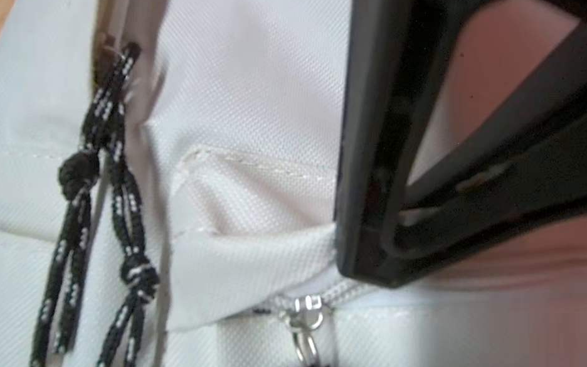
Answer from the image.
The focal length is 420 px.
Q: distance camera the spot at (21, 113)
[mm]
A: approximately 157 mm
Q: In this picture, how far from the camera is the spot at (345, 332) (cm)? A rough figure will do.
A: approximately 11 cm
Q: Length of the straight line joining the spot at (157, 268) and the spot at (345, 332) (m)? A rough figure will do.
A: approximately 0.05 m
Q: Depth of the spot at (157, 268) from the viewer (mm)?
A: approximately 122 mm
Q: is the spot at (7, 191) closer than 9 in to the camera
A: yes
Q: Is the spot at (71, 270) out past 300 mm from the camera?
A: no
